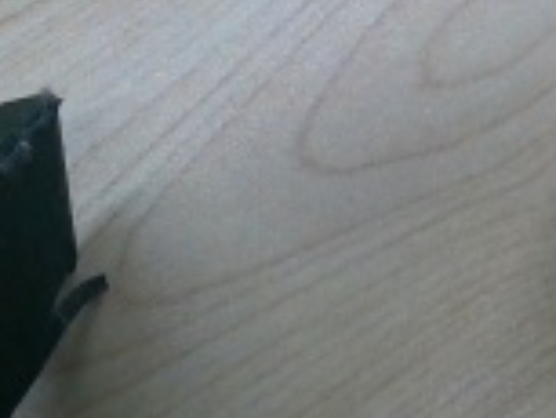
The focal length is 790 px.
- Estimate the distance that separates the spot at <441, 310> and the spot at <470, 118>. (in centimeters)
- 2.8 cm
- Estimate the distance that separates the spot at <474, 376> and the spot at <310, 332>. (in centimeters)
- 2.0 cm
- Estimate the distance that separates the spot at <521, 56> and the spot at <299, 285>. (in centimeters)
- 4.7 cm
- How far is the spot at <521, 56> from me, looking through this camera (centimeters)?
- 11.2 cm
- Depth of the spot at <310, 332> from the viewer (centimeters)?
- 9.8 cm
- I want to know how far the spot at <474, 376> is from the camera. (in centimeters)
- 9.5 cm
